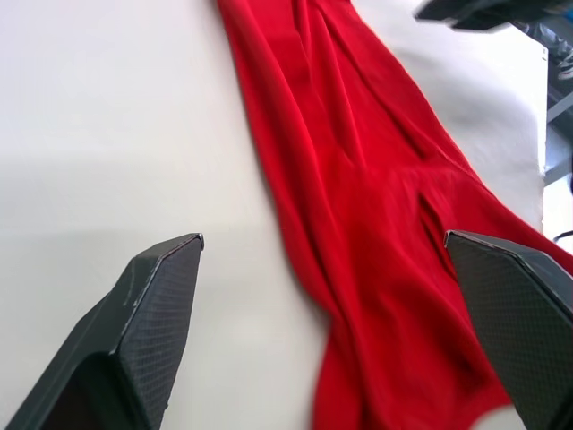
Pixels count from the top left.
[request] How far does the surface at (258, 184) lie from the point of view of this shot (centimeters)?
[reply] Maybe 19.2 centimeters.
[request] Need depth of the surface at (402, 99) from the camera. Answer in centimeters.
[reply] 29.1 centimeters from the camera.
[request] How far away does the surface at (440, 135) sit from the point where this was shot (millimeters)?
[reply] It's about 279 millimeters away.
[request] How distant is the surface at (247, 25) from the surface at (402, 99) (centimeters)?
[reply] The distance is about 13.6 centimeters.
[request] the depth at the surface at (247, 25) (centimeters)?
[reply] Roughly 25.1 centimeters.
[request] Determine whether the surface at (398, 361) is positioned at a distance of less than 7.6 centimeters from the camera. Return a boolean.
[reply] false
